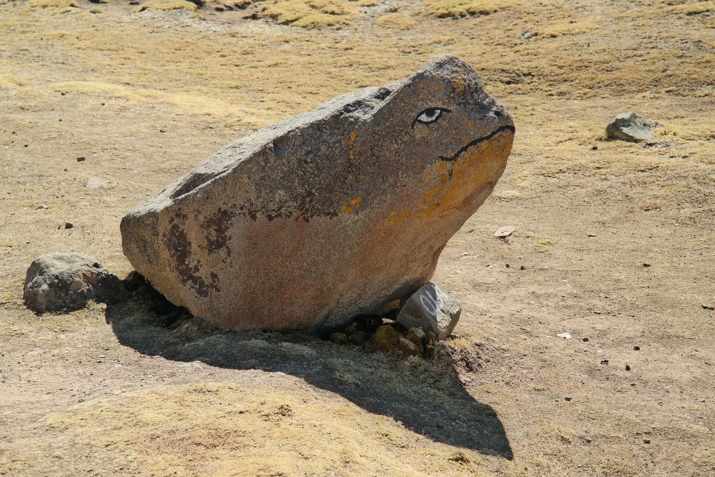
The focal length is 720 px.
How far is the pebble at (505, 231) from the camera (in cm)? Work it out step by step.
Opposite edges: (494, 236), (514, 227)
Physical span ~ 29.8 cm
Span in the image = sqrt((514 - 494)**2 + (236 - 227)**2) = 22 px
Distance = focal length * physical span / span in the image = 720 * 29.8 / 22 = 975.3 cm
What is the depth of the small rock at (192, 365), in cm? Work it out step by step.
Opposite edges: (179, 366), (203, 367)
Physical span ~ 17.8 cm
Span in the image = sqrt((203 - 179)**2 + (367 - 366)**2) = 24 px
Distance = focal length * physical span / span in the image = 720 * 17.8 / 24 = 534.0 cm
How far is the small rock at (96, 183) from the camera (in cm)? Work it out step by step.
Opposite edges: (86, 181), (104, 185)
Physical span ~ 26.4 cm
Span in the image = sqrt((104 - 86)**2 + (185 - 181)**2) = 18 px
Distance = focal length * physical span / span in the image = 720 * 26.4 / 18 = 1056.0 cm
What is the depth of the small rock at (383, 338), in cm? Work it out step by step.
Opposite edges: (369, 340), (398, 340)
Physical span ~ 24.5 cm
Span in the image = 398 - 369 = 29 px
Distance = focal length * physical span / span in the image = 720 * 24.5 / 29 = 608.3 cm
